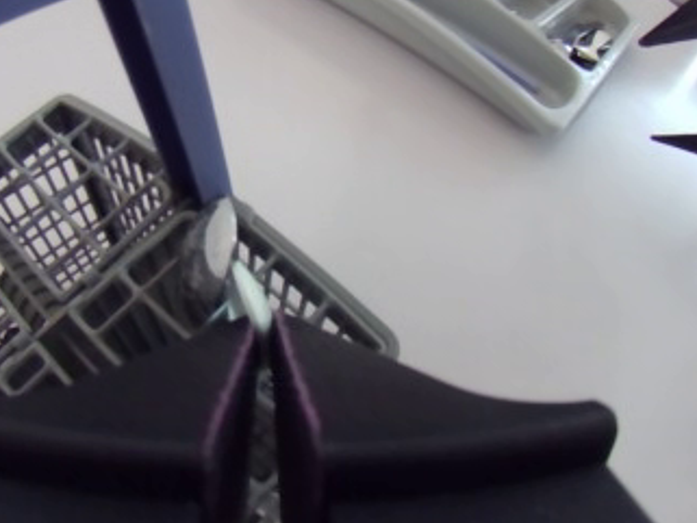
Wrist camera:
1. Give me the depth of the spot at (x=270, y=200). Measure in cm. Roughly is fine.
approx. 28cm
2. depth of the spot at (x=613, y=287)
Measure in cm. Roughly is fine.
approx. 29cm
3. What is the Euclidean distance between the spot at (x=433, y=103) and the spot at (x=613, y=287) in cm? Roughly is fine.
approx. 18cm
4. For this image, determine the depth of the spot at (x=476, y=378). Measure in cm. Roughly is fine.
approx. 25cm
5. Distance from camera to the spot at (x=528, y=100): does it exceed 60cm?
no
